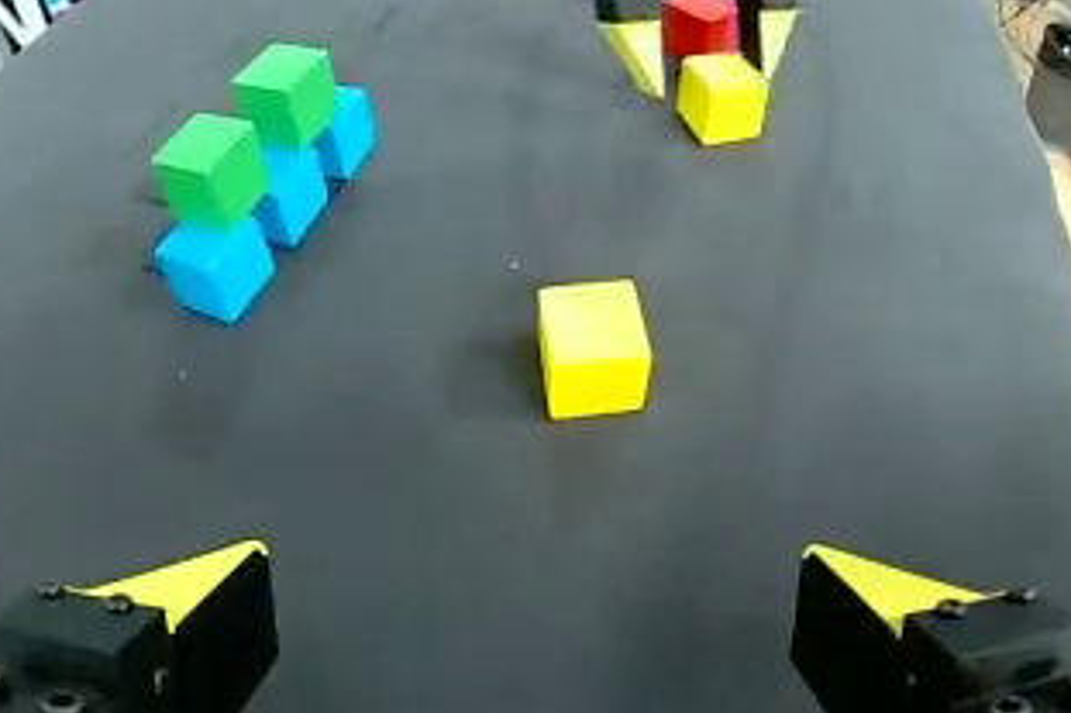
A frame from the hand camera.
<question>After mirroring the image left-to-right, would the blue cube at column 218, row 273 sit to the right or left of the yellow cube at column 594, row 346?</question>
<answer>right</answer>
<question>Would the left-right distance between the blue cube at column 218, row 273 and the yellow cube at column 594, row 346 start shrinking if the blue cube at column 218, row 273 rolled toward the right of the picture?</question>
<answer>yes</answer>
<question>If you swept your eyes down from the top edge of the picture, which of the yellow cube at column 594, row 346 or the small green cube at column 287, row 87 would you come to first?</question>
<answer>the small green cube</answer>
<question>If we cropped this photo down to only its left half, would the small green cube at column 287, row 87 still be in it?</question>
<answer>yes</answer>
